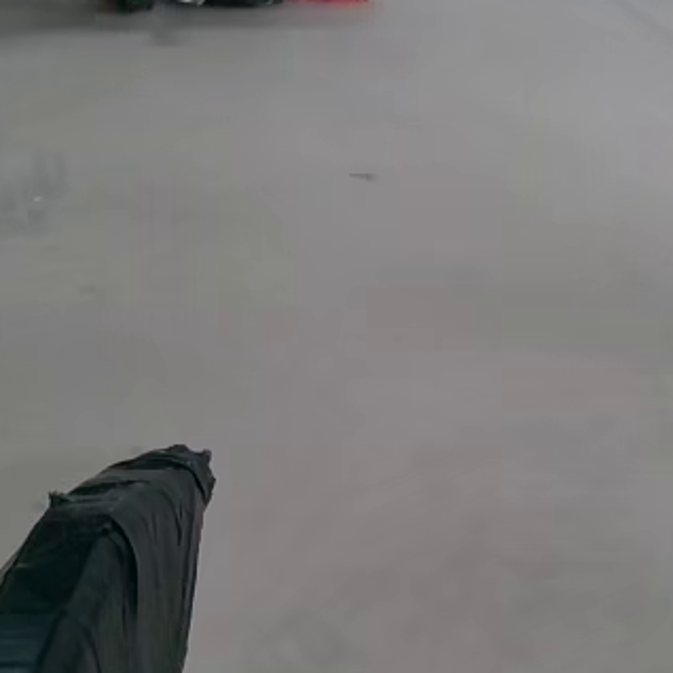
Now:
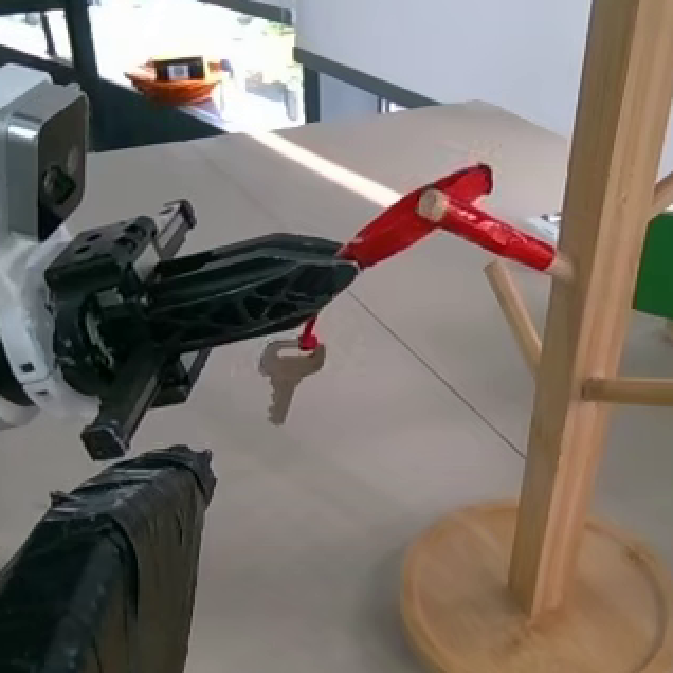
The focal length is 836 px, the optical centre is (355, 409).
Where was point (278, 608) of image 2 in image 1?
[576, 334]
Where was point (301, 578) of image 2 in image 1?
[613, 307]
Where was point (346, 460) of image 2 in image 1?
out of view
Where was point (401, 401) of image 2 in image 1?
out of view
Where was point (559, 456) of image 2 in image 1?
out of view
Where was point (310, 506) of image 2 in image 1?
[626, 229]
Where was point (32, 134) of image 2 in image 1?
out of view
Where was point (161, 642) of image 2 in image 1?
on the gripper
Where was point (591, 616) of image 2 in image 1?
out of view
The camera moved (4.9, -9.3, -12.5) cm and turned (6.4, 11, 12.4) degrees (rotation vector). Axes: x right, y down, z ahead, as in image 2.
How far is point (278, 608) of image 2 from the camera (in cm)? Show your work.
Same point in image 1: (576, 334)
Lens distortion: small
Without the rotation = (576, 334) rotated by (-6.4, -11, -12.4) degrees = (400, 401)
Disparity in y = 401 − 608 = -207 px
Pixels from centre = 401 − 409 = -8 px
Depth = (focal length × move down − pixels from centre × move ahead) / disparity = (836 × (-9.3) − (-8) × (-12.5)) / (-207) = (-7774.8 − 100) / (-207) = -7874.8 / (-207) = 38.0 cm
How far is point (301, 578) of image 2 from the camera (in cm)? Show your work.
Same point in image 1: (613, 307)
Lens distortion: small
Without the rotation = (613, 307) rotated by (-6.4, -11, -12.4) degrees = (428, 369)
Disparity in y = 369 − 578 = -209 px
Pixels from centre = 369 − 409 = -40 px
Depth = (focal length × move down − pixels from centre × move ahead) / disparity = (836 × (-9.3) − (-40) × (-12.5)) / (-209) = (-7774.8 − 500) / (-209) = -8274.8 / (-209) = 39.6 cm
